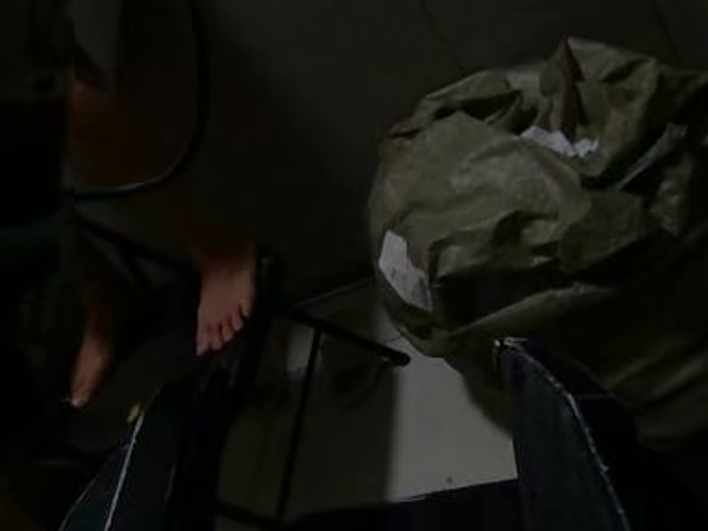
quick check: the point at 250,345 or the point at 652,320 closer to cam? The point at 652,320 is the nearer one.
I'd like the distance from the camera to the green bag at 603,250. The camera is 81.9 cm from the green bag at 603,250.
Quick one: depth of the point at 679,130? I'd estimate 84.5 cm.
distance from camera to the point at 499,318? That's 91.4 cm.
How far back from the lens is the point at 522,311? I'd estimate 89.4 cm.
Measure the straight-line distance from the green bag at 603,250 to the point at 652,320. Around 13.1 cm.
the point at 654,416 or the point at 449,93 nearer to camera The point at 654,416, I think.
